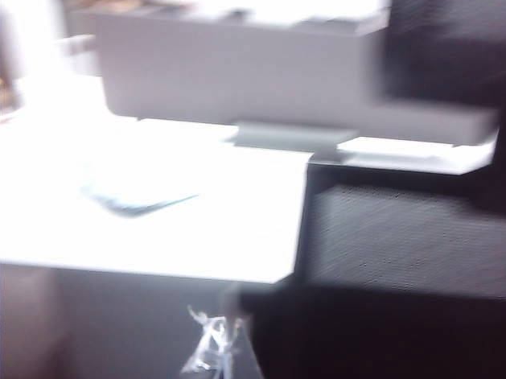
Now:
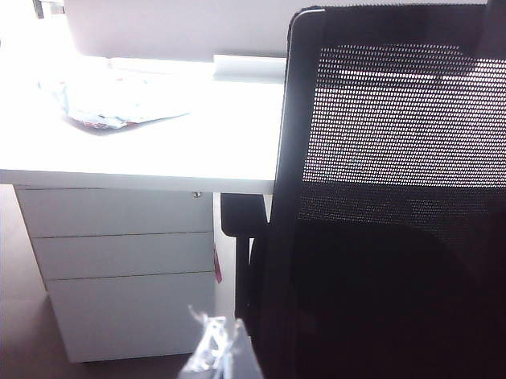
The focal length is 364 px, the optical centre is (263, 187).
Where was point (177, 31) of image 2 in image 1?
[202, 97]
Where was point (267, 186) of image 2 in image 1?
[277, 281]
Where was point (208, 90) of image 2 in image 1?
[228, 158]
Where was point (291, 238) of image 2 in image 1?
[298, 337]
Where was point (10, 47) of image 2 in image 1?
[48, 103]
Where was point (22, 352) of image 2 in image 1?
out of view
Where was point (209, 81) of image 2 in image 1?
[230, 147]
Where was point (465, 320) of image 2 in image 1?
out of view
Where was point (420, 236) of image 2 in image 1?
[425, 341]
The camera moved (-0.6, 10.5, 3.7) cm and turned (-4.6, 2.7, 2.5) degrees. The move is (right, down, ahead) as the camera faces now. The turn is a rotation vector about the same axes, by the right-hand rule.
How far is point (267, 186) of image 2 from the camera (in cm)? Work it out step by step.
Match in image 1: (277, 281)
Lens distortion: small
Without the rotation = (277, 281) rotated by (4.6, -2.7, -2.5) degrees = (263, 250)
Parallax in y = 250 - 186 = 64 px
Pixels from centre = 250 - 187 = 63 px
Depth = (focal length * move down - pixels from centre * move ahead) / parallax = (364 * 10.5 - 63 * 3.7) / 64 = (3822 - 233.1) / 64 = 3588.9 / 64 = 56.1 cm
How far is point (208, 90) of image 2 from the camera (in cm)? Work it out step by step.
Match in image 1: (228, 158)
Lens distortion: small
Without the rotation = (228, 158) rotated by (4.6, -2.7, -2.5) degrees = (208, 130)
Parallax in y = 130 - 90 = 40 px
Pixels from centre = 130 - 187 = -57 px
Depth = (focal length * move down - pixels from centre * move ahead) / parallax = (364 * 10.5 - (-57) * 3.7) / 40 = (3822 - (-210.9)) / 40 = 4032.9 / 40 = 100.8 cm
